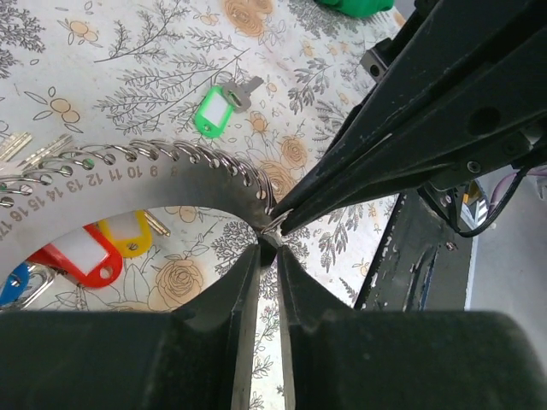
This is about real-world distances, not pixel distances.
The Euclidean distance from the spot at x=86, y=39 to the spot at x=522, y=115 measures 234 mm.
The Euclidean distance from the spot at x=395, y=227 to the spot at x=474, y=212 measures 197 mm.
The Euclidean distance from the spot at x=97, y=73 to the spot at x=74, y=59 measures 14 mm.
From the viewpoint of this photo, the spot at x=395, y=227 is 324 mm away.
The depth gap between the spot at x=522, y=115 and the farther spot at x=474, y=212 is 352 mm.
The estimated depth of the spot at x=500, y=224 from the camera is 478 mm.
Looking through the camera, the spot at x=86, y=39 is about 206 mm away.
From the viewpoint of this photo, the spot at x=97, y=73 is 201 mm away.
